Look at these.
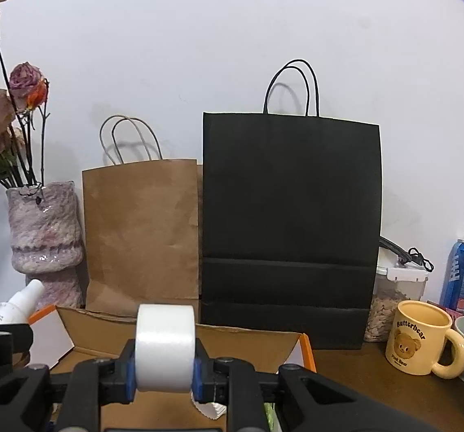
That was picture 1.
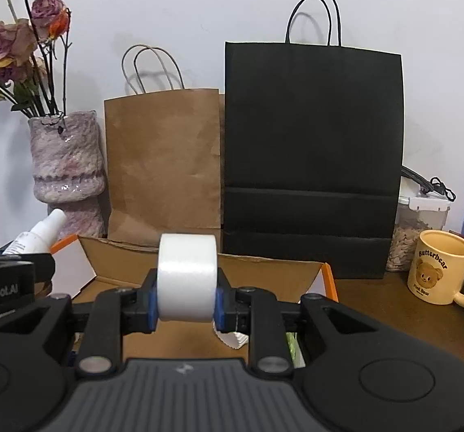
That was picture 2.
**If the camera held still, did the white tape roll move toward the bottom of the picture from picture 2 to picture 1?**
Yes.

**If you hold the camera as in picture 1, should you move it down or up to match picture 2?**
Down.

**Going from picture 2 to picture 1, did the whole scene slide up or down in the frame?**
Down.

